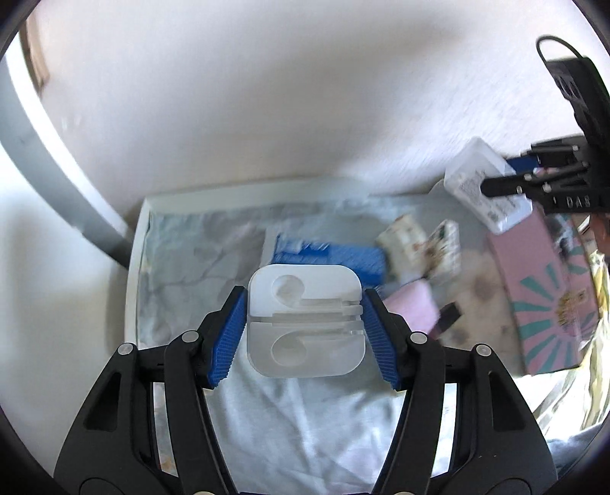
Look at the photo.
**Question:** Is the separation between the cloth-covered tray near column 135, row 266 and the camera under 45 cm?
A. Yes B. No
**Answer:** A

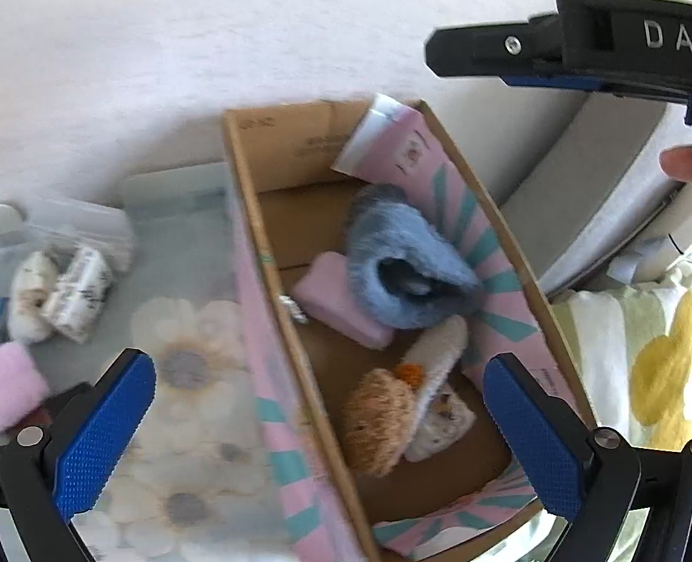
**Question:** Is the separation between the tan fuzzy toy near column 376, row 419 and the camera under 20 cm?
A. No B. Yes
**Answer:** A

